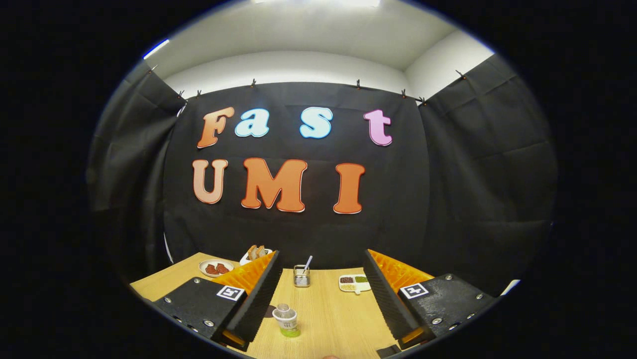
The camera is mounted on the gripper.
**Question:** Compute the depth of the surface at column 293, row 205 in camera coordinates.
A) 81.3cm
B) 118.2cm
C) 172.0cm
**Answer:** A) 81.3cm

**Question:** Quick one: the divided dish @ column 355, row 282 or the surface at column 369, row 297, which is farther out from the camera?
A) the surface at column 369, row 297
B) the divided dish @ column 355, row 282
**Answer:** B) the divided dish @ column 355, row 282

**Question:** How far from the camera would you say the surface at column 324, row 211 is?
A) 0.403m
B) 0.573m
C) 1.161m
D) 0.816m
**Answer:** D) 0.816m

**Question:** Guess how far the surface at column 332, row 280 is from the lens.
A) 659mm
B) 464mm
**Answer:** A) 659mm

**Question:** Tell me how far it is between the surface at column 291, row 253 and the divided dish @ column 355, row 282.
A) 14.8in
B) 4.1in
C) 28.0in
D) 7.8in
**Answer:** A) 14.8in

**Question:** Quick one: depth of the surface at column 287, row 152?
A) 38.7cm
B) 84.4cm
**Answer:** B) 84.4cm

